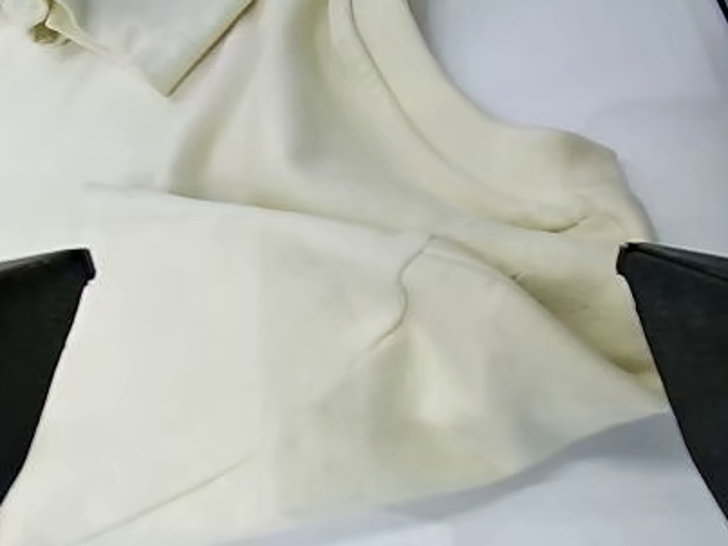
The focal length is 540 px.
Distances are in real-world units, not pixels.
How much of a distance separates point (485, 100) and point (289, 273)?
76 mm

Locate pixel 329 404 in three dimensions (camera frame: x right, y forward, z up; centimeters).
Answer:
(-0.8, 13.7, -3.2)

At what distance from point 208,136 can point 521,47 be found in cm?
11.5

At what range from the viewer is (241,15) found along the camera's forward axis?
8.91 inches

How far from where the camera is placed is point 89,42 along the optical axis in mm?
251

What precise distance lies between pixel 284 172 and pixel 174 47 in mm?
94

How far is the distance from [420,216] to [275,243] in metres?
0.045

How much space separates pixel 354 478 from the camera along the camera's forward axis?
5.12 inches

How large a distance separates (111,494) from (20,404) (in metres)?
0.093

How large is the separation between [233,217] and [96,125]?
100mm

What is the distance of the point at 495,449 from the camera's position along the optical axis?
0.118 meters

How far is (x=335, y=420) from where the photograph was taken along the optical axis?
13.6 cm

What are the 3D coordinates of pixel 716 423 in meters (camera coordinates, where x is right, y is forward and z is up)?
(0.047, 0.071, -0.020)

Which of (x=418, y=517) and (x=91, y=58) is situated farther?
(x=91, y=58)

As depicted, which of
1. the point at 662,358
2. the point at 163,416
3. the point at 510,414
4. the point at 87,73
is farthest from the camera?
the point at 87,73

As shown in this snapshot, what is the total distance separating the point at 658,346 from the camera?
0.274ft

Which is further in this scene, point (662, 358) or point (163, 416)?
point (163, 416)

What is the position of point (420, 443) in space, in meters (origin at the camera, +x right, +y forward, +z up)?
(0.013, 0.126, -0.039)

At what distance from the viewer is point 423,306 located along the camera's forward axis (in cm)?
13.3

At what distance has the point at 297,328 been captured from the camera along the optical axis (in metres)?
0.151

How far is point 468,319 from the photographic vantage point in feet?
0.413

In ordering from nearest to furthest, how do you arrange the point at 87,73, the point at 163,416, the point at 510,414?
the point at 510,414 → the point at 163,416 → the point at 87,73

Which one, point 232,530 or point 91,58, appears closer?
point 232,530
